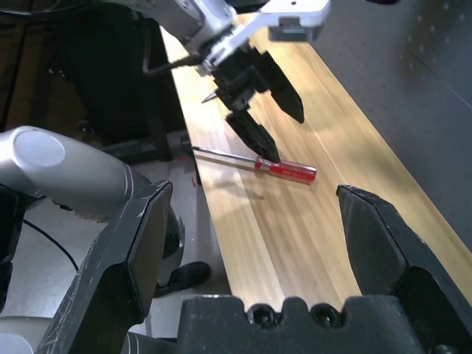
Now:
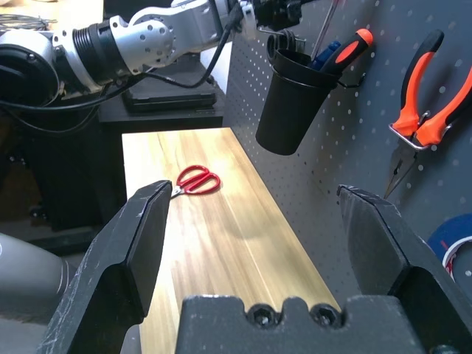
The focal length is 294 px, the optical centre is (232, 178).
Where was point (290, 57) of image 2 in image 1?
out of view
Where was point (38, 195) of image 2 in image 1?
[83, 111]
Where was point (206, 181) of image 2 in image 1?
hidden
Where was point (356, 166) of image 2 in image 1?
out of view
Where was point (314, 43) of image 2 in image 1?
out of view
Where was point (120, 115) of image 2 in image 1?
hidden
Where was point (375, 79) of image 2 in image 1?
out of view
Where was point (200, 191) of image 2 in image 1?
hidden
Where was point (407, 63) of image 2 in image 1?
out of view
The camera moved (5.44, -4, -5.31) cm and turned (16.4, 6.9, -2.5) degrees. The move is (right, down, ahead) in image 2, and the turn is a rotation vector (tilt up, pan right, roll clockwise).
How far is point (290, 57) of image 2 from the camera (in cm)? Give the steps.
In image 1: out of view, so can't triangulate
Depth by eye ≈ 38.2 cm
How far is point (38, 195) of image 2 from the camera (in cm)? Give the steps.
In image 1: (83, 111)
Lens distortion: small
Without the rotation = (83, 111) rotated by (-16.4, -6.9, 2.5) degrees = (42, 187)
Parallax in y = 187 − 195 = -8 px, too small to triangulate
Depth by eye ≈ 131.9 cm
